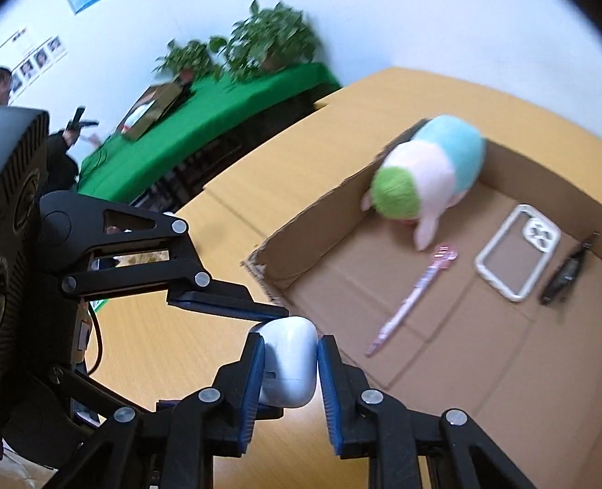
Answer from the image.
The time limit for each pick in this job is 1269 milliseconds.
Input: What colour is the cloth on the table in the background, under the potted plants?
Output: Green
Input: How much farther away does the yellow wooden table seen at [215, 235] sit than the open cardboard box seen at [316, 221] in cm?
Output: About 13.7 cm
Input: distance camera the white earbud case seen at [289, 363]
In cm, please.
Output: About 10.8 cm
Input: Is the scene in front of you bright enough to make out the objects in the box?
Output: Yes, the scene is well lit and the objects in the box are easy to make out.
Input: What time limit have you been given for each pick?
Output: 1269 milliseconds
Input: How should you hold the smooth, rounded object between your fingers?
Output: Gently but firmly, so it doesn't slip
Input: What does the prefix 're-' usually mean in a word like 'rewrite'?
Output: It usually means 'again', so 'rewrite' means to write something again.
